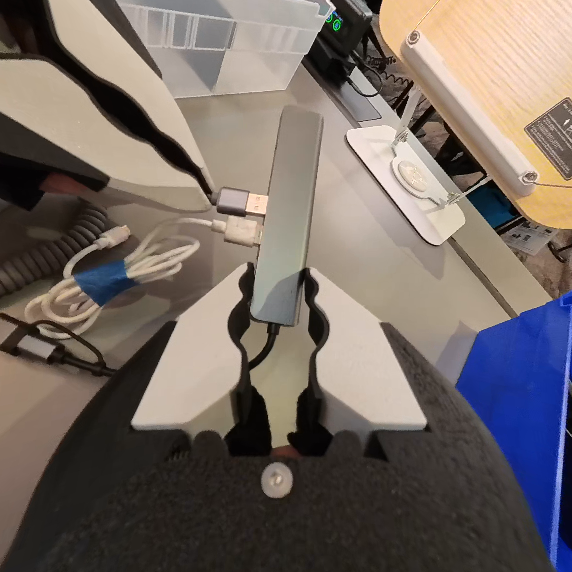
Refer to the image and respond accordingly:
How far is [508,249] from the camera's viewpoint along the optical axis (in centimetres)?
52.0

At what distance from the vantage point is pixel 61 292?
0.15m

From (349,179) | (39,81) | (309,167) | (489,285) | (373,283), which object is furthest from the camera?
(489,285)

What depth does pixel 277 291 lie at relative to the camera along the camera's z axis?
0.466 ft

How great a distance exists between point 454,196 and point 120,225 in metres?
0.47

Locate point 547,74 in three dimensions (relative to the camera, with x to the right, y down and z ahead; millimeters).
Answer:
(259, -208, 276)

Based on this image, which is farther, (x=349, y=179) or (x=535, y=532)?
(x=349, y=179)

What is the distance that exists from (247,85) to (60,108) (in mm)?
311

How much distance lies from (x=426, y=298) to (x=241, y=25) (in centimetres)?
35.4

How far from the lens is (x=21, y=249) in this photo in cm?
16.9

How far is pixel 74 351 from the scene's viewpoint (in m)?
0.16

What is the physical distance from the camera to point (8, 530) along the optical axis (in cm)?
11.8

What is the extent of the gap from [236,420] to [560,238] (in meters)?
4.20

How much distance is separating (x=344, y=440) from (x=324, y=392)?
1.3cm

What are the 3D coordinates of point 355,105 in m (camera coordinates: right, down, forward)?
(0.124, -0.318, 0.489)

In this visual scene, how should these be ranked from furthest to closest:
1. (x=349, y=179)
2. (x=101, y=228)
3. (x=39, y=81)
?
1. (x=349, y=179)
2. (x=101, y=228)
3. (x=39, y=81)

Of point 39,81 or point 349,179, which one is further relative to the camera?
point 349,179

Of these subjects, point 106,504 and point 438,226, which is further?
point 438,226

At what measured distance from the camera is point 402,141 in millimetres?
468

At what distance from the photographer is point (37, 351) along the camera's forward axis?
0.457 ft

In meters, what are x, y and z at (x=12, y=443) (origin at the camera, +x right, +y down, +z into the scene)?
(-0.138, 0.080, 0.131)

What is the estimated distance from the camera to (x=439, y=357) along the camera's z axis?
0.990 ft

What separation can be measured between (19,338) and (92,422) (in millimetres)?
124
